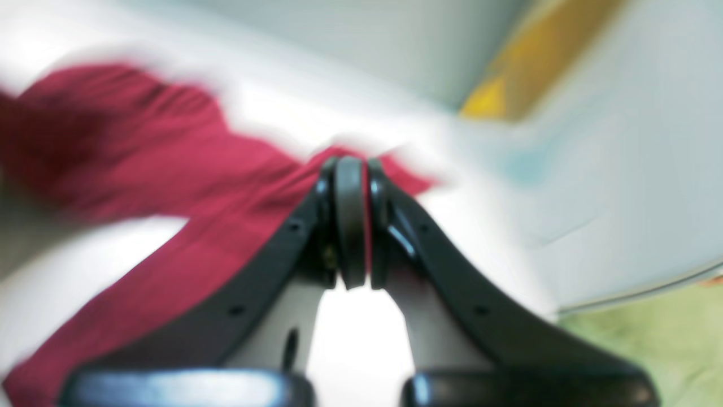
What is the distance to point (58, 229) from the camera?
314 millimetres

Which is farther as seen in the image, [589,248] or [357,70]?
[357,70]

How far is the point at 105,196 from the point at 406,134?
426mm

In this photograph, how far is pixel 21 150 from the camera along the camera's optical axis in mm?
339

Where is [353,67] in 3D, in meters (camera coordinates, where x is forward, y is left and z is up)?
(0.566, 0.017, 0.249)

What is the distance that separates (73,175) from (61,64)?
185 millimetres

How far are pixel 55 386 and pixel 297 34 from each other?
0.545 metres

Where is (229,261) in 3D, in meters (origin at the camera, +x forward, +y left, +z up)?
(0.347, 0.149, -0.064)

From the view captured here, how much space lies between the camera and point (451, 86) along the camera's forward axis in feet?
1.851

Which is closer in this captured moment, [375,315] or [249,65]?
[375,315]

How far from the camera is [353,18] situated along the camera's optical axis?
19.56 inches

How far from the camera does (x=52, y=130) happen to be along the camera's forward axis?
359mm

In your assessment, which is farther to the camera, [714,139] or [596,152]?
[596,152]

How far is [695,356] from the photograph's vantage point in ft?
1.468

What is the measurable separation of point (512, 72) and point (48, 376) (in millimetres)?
901

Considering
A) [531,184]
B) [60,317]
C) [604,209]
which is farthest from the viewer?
[531,184]

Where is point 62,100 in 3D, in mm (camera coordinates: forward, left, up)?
(380, 374, 128)

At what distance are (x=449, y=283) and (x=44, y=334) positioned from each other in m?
0.375

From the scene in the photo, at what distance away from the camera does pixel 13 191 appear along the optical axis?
1.046ft

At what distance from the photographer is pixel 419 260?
74 millimetres

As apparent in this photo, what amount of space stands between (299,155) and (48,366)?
1.090ft

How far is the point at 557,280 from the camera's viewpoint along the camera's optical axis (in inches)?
16.51

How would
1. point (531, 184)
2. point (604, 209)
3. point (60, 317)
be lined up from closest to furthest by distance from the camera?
point (60, 317)
point (604, 209)
point (531, 184)
